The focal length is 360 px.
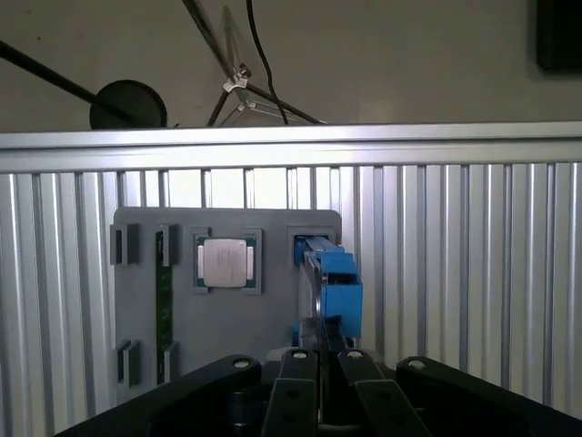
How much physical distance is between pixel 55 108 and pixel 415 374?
140.7 centimetres

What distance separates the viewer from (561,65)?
109.7 cm

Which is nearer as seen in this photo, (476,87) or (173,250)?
(173,250)

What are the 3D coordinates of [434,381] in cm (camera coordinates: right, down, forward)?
(3.8, 4.3, 9.5)

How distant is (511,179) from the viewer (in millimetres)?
328

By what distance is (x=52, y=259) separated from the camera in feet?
1.092

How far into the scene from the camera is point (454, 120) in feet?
3.774

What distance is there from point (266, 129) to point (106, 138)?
5.83 inches

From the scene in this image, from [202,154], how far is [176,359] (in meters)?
0.188

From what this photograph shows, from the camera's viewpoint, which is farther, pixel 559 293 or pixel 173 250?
pixel 559 293

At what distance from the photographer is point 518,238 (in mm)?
329

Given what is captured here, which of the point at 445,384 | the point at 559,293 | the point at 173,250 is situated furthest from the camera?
the point at 559,293

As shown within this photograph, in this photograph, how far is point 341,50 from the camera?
1139mm

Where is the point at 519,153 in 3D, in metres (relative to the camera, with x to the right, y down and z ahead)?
(0.210, -0.062, 0.326)

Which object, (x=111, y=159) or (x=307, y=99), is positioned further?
(x=307, y=99)

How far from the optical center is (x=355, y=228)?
330mm

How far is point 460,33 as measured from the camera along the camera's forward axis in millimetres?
1139

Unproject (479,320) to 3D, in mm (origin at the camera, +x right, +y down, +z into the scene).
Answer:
(176, 93, 332)

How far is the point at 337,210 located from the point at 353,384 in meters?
0.248

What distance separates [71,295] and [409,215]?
0.327m

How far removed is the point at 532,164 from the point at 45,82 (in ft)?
4.583

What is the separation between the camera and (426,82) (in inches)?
45.07

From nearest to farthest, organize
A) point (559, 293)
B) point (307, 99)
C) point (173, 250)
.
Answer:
point (173, 250) → point (559, 293) → point (307, 99)
